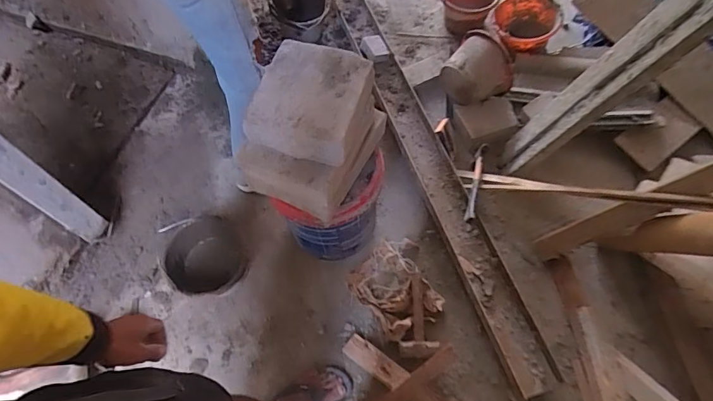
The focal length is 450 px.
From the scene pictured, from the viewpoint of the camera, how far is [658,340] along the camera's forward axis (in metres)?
1.299

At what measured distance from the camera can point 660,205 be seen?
3.597ft

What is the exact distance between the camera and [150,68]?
1860 mm

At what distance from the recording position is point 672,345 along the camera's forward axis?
1277 mm

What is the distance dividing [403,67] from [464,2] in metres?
0.363

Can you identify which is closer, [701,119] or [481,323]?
[481,323]

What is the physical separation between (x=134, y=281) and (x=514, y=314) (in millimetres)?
1136

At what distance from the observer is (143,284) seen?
137.0cm

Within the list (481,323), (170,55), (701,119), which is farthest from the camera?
(170,55)

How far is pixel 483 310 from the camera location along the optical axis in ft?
4.163

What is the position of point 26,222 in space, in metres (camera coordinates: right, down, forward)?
(-0.841, 0.056, 1.142)

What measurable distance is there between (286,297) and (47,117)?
120.0cm

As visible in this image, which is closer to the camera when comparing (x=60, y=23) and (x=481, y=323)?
(x=481, y=323)

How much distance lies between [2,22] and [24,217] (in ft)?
4.851

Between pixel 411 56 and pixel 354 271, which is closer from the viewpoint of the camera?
pixel 354 271

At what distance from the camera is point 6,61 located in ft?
6.059

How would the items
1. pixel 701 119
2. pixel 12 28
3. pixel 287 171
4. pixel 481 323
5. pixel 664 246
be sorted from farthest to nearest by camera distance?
pixel 12 28
pixel 701 119
pixel 481 323
pixel 664 246
pixel 287 171

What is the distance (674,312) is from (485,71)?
0.915 metres

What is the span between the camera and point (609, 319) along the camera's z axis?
1267 millimetres

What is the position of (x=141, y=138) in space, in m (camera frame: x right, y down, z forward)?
(-0.789, -0.228, 1.643)

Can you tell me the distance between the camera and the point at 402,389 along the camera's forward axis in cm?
114.4

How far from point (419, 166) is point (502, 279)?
0.452 metres

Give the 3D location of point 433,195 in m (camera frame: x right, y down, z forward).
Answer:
(0.247, -0.017, 1.444)
